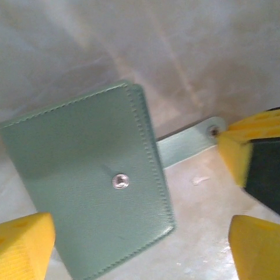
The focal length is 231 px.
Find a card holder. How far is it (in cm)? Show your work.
Pixel: (85, 175)
Edge pixels: (35, 205), (160, 162)
Apparent size = √((160 − 35)² + (205 − 162)²) = 132 px
Real size ≈ 7.3 cm
Distance = focal length × real size ÷ apparent size = 231 × 7.3 ÷ 132 = 12.8 cm
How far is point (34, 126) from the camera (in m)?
0.108
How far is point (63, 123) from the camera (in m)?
0.112
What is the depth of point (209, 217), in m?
0.190
